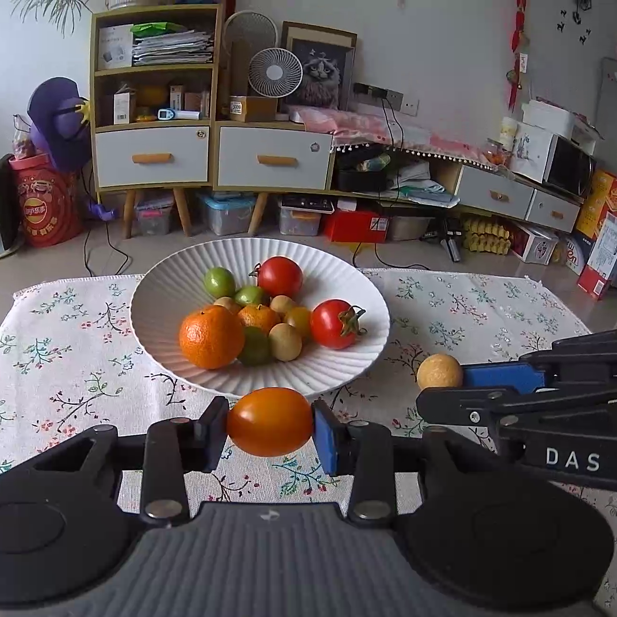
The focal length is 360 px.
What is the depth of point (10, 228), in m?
0.97
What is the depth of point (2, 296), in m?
0.84
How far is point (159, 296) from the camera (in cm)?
28.6
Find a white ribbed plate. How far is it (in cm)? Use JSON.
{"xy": [166, 351], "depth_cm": 23.5}
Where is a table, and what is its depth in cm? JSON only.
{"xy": [56, 360], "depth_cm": 26.0}
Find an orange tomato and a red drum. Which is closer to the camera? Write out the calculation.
Orange tomato: pixel (268, 422), depth ≈ 13.1 cm
Red drum: pixel (42, 209), depth ≈ 99.0 cm
Compare the depths: 13.1 < 99.0
Closer to the camera: orange tomato
